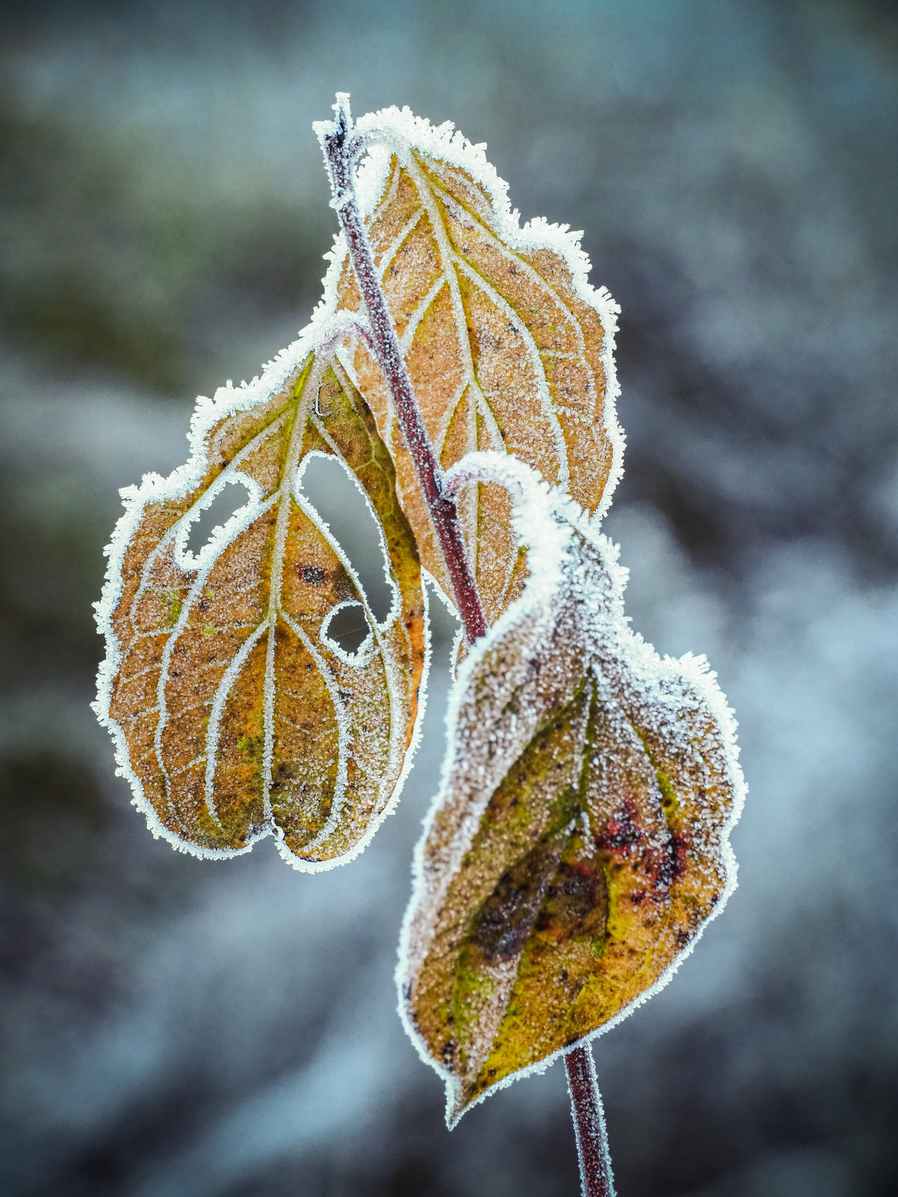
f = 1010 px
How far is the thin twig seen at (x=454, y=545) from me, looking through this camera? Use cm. The range from the camera to the thin twig seen at (x=454, y=545) is 7.7 centimetres.
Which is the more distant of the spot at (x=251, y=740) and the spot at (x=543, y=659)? Between the spot at (x=251, y=740) and the spot at (x=543, y=659), the greater distance from the camera belongs to the spot at (x=251, y=740).
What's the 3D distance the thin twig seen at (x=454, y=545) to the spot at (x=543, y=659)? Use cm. The spot at (x=543, y=659) lies at a distance from the thin twig seen at (x=454, y=545) of about 1.9 centimetres.
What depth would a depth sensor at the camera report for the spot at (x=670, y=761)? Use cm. The estimated depth of the spot at (x=670, y=761) from the camera is 6.9 centimetres.
